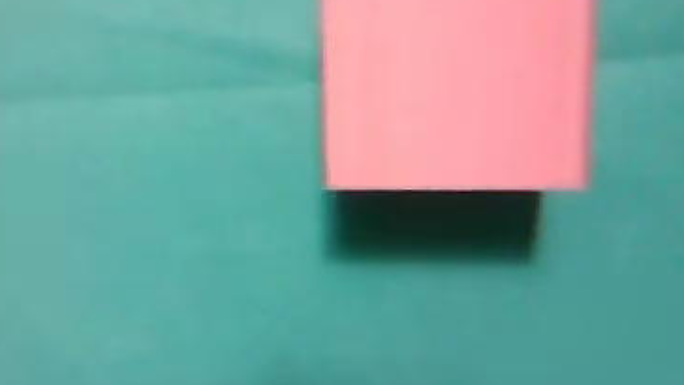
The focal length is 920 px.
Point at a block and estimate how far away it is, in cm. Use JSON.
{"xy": [459, 8], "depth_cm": 10.7}
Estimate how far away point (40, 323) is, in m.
0.154
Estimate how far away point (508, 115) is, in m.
0.109
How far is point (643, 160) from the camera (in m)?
0.139
